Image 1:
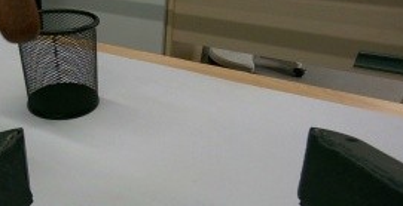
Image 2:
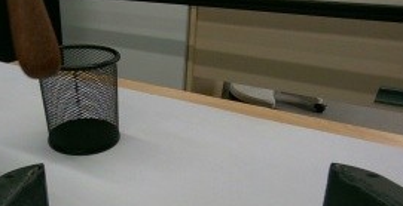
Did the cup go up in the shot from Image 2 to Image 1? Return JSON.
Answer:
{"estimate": "yes"}
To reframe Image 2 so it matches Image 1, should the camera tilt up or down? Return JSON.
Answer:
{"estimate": "down"}
